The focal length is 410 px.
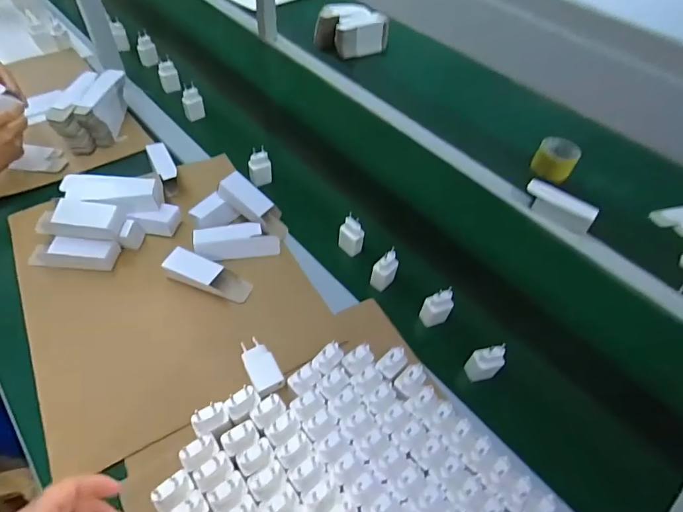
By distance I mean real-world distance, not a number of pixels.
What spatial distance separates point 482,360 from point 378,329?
0.149 metres

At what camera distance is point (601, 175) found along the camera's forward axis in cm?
108.5

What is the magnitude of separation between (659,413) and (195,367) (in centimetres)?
70.1

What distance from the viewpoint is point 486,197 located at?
2.634ft

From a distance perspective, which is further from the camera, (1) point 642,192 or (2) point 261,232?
(1) point 642,192

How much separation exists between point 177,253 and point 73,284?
0.158 metres

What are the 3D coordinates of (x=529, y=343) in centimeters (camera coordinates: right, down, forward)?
(31.6, 14.8, 68.8)

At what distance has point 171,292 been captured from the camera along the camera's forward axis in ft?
2.050

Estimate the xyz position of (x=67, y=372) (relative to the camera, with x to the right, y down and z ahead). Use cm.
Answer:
(-36.6, 15.6, 54.4)

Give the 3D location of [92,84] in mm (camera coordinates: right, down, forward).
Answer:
(-500, -345, 819)

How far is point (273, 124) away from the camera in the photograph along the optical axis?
132.9 cm

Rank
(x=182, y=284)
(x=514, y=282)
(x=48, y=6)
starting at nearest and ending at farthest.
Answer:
(x=182, y=284), (x=514, y=282), (x=48, y=6)

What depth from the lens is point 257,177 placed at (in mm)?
803

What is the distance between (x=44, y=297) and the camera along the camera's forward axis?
1.956 feet

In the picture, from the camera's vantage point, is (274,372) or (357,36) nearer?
(274,372)

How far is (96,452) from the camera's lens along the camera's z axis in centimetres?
49.3

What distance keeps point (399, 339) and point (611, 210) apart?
2.638 ft

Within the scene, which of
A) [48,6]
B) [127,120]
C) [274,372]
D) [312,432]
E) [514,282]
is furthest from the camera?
[48,6]

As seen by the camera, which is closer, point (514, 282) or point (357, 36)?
point (514, 282)

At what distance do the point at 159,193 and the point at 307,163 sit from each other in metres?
0.634

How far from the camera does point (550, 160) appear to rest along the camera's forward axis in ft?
2.842

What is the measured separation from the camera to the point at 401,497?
0.444 m

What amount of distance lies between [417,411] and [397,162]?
69.8cm
